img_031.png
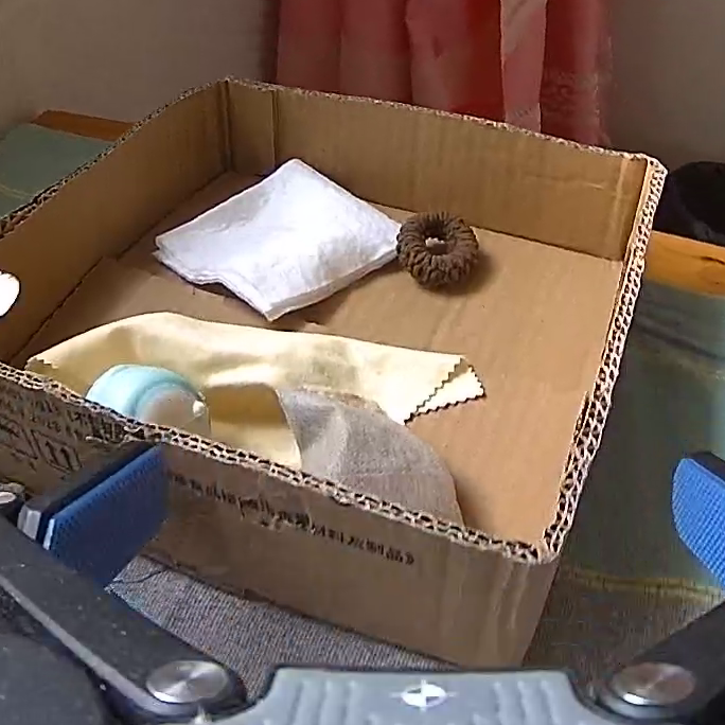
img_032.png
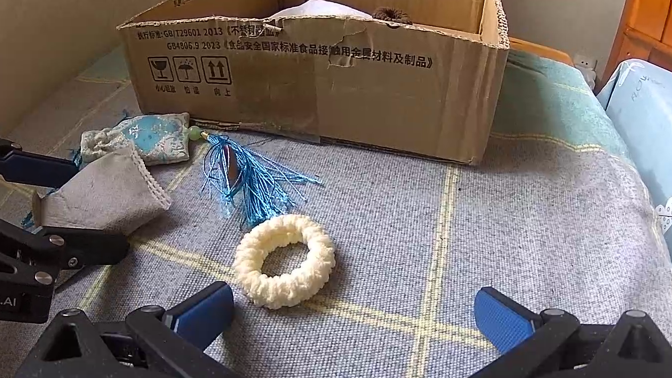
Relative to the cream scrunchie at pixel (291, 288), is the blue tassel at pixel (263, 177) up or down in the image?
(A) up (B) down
(A) up
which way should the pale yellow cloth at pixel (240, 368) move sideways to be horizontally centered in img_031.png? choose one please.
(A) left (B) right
(B) right
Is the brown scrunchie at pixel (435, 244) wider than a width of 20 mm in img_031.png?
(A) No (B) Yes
(B) Yes
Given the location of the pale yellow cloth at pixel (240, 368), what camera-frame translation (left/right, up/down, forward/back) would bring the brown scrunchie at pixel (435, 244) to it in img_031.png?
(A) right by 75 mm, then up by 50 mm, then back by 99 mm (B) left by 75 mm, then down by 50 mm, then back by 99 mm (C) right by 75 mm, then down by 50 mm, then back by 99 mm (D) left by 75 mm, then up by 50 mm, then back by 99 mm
(B) left by 75 mm, then down by 50 mm, then back by 99 mm
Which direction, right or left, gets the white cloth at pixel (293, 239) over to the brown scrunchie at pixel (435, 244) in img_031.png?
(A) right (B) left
(A) right
